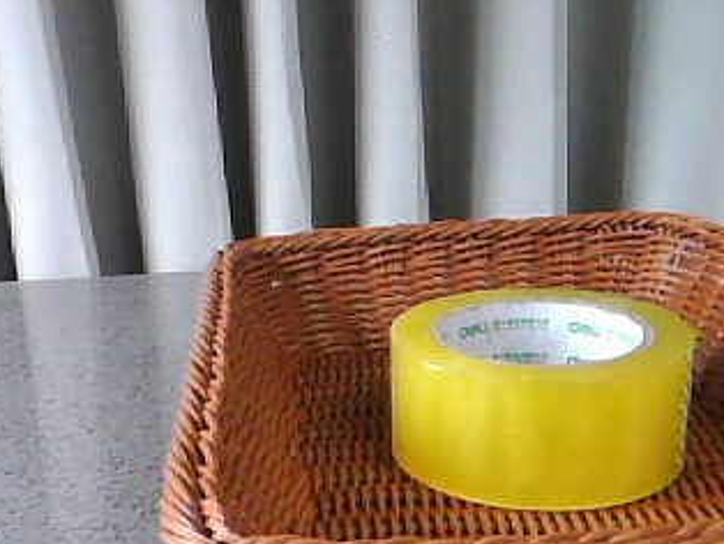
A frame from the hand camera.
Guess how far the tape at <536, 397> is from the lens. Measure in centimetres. 38.1 centimetres
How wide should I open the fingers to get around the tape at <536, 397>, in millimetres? 106 millimetres
